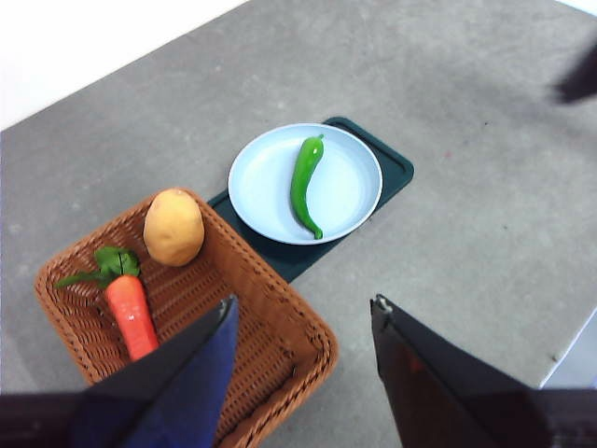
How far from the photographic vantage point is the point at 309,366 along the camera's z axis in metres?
0.399

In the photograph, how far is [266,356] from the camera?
44.7cm

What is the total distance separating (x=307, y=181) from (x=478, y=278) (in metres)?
0.243

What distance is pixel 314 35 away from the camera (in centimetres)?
77.6

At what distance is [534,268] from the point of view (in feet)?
1.636

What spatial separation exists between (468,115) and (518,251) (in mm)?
237

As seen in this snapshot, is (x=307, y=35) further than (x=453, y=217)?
Yes

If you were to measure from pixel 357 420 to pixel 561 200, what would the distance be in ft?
1.254

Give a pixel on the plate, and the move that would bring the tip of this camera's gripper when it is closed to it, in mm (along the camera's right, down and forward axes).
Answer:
(354, 187), offset (67, -78, 440)

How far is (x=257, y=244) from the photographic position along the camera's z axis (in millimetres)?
530

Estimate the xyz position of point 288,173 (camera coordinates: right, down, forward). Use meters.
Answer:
(-0.024, -0.072, 0.591)

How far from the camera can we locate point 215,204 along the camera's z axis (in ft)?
1.856

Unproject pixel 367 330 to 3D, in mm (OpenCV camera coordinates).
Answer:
(69, 117, 466)

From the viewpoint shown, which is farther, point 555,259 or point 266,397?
point 555,259

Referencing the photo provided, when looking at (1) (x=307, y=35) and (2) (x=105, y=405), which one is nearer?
(2) (x=105, y=405)

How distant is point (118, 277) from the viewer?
0.465 metres

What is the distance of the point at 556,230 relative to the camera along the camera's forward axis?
52.6 cm

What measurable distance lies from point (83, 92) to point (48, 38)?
0.320 feet
